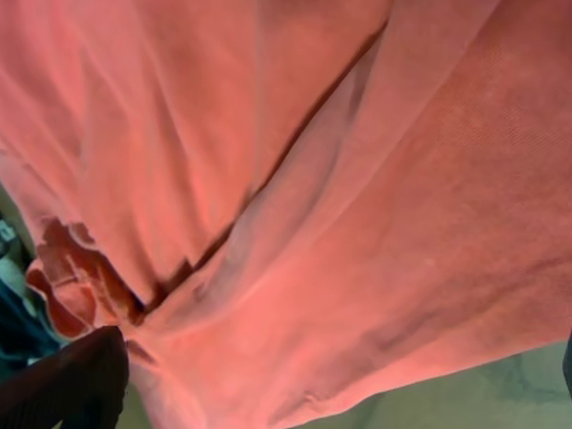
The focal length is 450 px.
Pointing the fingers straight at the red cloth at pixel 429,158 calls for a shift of 27 mm right and 23 mm up.
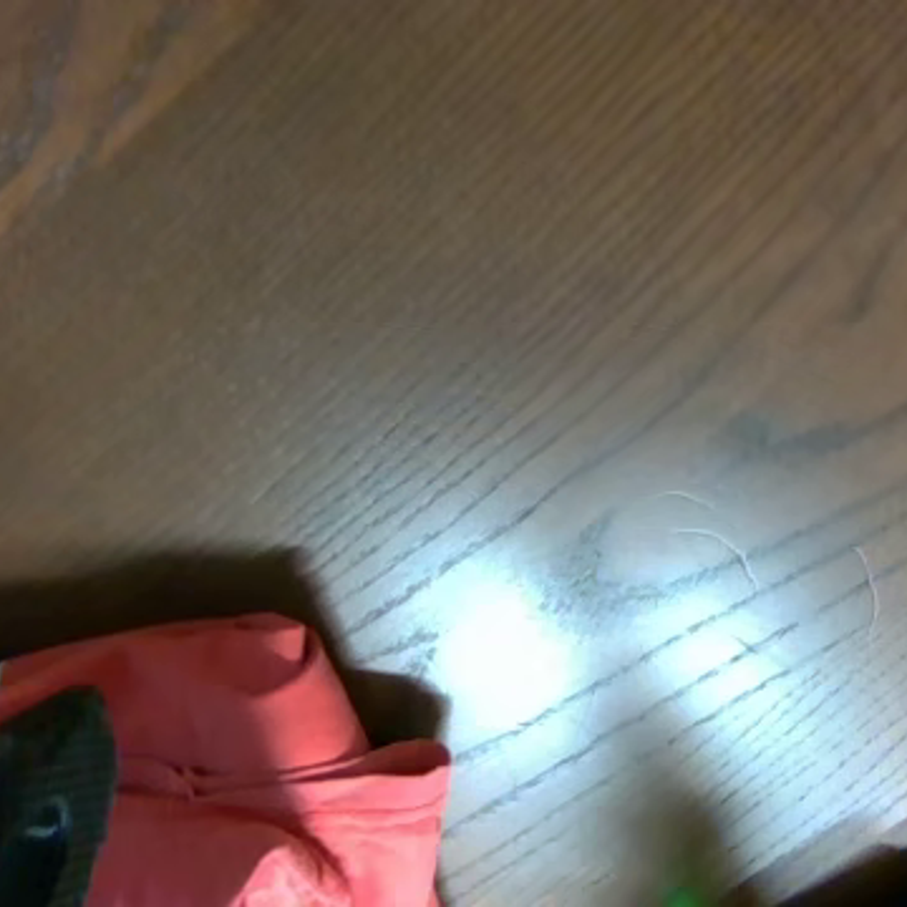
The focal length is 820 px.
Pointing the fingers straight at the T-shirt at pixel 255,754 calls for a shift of 79 mm left and 120 mm down.
